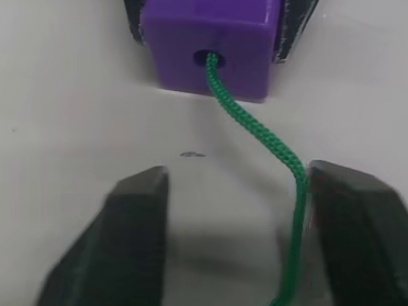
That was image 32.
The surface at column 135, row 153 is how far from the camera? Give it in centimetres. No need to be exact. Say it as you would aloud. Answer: Eleven centimetres.
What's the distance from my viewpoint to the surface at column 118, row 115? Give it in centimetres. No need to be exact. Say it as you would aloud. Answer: Eleven centimetres.
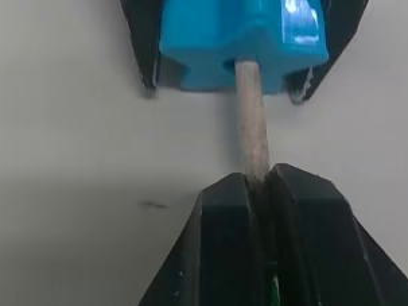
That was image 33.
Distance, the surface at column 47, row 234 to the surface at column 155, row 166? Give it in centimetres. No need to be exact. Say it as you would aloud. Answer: Three centimetres.
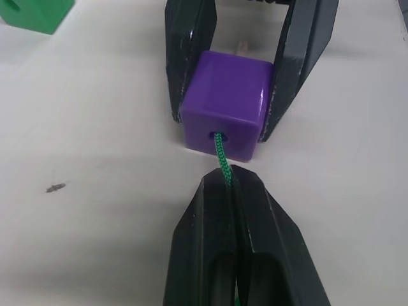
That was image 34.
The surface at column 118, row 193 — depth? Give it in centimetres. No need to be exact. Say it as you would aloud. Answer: Ten centimetres.
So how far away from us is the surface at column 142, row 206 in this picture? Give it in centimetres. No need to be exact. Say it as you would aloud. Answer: Ten centimetres.
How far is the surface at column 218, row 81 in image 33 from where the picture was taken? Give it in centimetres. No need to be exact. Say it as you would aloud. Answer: Twelve centimetres.
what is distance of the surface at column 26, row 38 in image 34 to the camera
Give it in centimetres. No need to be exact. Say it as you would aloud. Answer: Fourteen centimetres.
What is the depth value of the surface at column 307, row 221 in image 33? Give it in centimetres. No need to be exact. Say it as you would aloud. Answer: Seven centimetres.
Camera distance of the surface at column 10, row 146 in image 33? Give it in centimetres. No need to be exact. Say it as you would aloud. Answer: Twelve centimetres.
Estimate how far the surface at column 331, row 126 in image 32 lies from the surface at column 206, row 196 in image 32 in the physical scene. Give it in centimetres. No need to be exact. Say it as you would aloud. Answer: Four centimetres.
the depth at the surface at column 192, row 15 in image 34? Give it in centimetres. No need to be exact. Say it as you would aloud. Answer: Nine centimetres.
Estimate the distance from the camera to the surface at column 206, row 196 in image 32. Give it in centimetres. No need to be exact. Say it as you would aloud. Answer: Ten centimetres.
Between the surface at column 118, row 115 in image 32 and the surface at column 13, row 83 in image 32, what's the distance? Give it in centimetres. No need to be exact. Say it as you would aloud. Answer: Three centimetres.
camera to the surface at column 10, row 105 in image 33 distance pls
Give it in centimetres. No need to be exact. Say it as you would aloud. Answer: Twelve centimetres.
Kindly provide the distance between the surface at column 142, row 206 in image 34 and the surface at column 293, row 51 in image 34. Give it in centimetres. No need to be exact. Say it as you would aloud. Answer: Eight centimetres.
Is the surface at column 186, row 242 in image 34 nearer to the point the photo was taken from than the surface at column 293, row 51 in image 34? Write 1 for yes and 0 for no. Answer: 1
